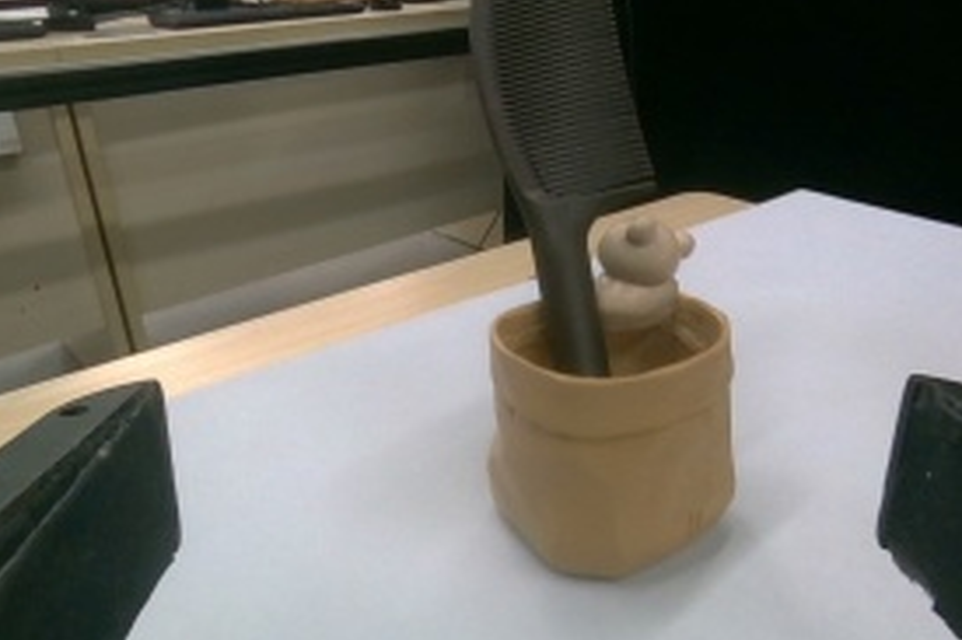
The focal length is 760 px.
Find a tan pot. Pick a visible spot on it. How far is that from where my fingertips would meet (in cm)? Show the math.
Where the fingertips would meet: at (516, 411), depth ~ 11.4 cm
Tan pot: at (613, 456), depth ~ 22.3 cm
Forward = object depth - fingertip depth = 22.3 - 11.4 = 10.9 cm
Right of the fingertips ~ 3.8 cm
Down from the fingertips ~ 2.1 cm
Distance = sqrt(forward**2 + right**2 + down**2) = sqrt(10.9**2 + 3.8**2 + 2.1**2) = 11.7 cm
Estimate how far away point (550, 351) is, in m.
0.262
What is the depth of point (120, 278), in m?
1.383
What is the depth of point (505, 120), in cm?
25.3
